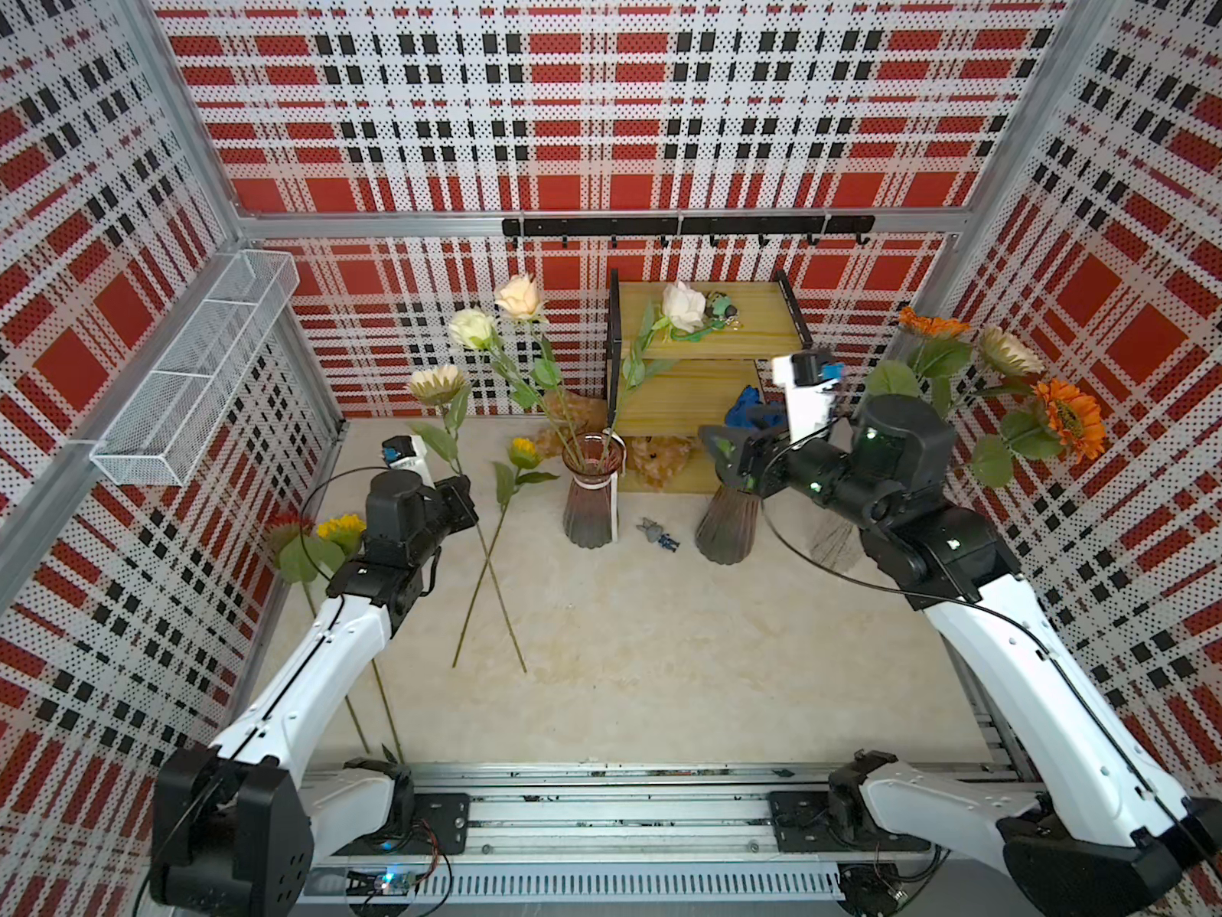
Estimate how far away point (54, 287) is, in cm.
61.4
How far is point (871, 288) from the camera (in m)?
1.041
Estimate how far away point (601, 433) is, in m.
0.920
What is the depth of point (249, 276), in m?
0.927
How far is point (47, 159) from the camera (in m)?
0.607
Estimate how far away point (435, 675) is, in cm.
89.1
